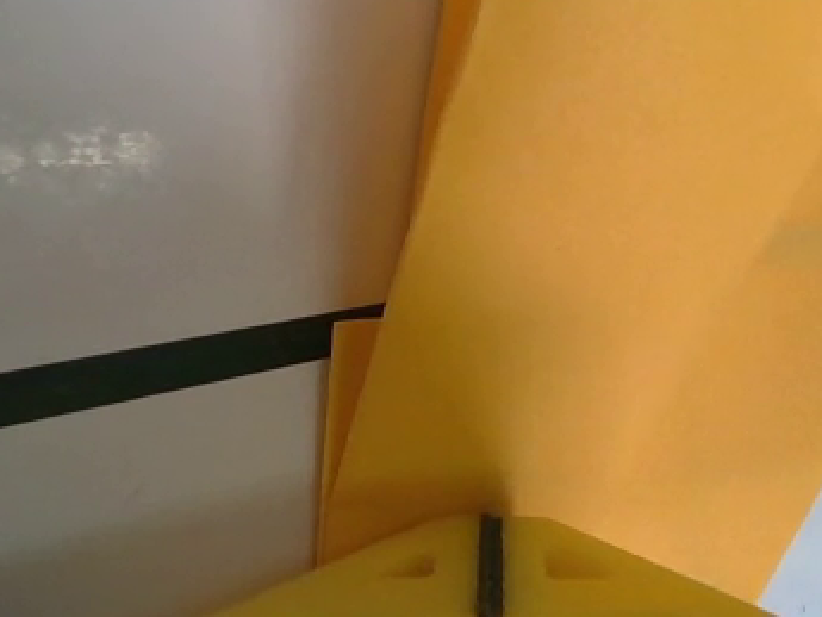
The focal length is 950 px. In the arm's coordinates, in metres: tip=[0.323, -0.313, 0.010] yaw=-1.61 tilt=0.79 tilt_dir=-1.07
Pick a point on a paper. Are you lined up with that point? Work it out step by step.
Paper: pixel (673, 165)
Where the gripper would land if lowered vertically: (472, 551)
Gap right in the picture ≈ 0.025 m
Gap up in the picture ≈ 0.039 m
Picture right, in the arm's axes = (cos(yaw), sin(yaw)) = (cos(-1.61), sin(-1.61)) = (-0.039, -0.999)
Picture up, in the arm's axes = (-sin(yaw), cos(yaw)) = (0.999, -0.039)
Move = gap right × picture right + gap up × picture up = 0.025 × (-0.039, -0.999) + 0.039 × (0.999, -0.039) = (0.038, -0.026) m
Goal = tip + move = (0.323, -0.313) + (0.038, -0.026) = (0.361, -0.339) m
Distance to move = √(0.038² + (-0.026)²) = 0.046 m
Lined up (within 0.02 m)? 0.046 ≥ 0.02, so no
